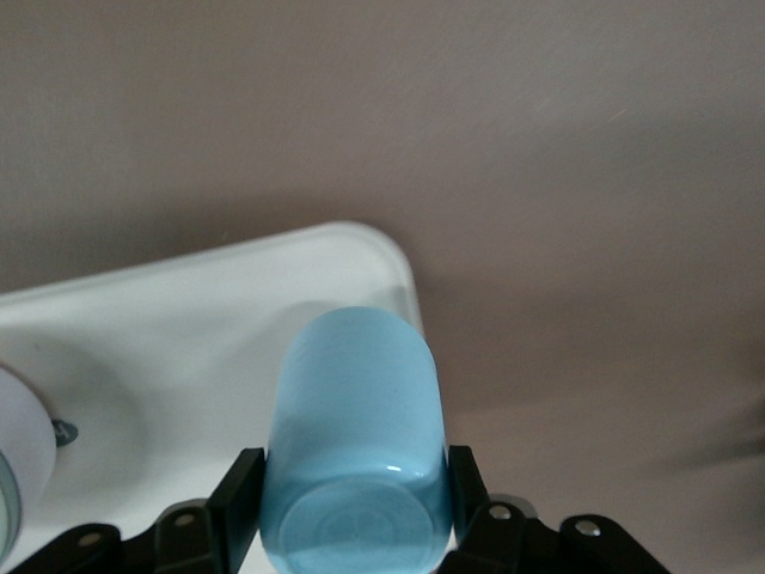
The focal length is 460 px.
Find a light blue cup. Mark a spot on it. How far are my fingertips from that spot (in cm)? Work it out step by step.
Where the fingertips would meet: pixel (357, 467), depth ≈ 16.4 cm
Light blue cup: pixel (356, 502), depth ≈ 12.3 cm
Forward = object depth − fingertip depth = 12.3 − 16.4 = -4.1 cm
Right of the fingertips ≈ 0.3 cm
Down from the fingertips ≈ -0.6 cm
Straight-line distance = √(forward² + right² + down²) = √((-4.1)² + 0.3² + (-0.6)²) = 4.2 cm
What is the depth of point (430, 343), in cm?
25.2
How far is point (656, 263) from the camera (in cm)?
25.2
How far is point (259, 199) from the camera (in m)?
0.22
